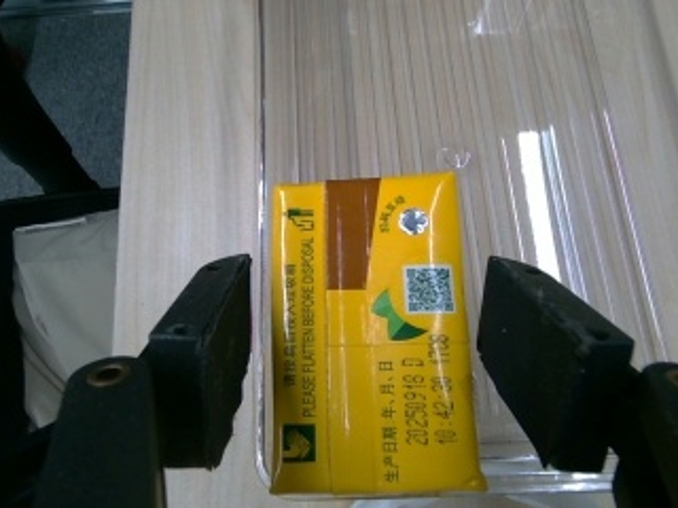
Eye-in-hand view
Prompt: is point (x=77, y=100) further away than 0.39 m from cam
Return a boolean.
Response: true

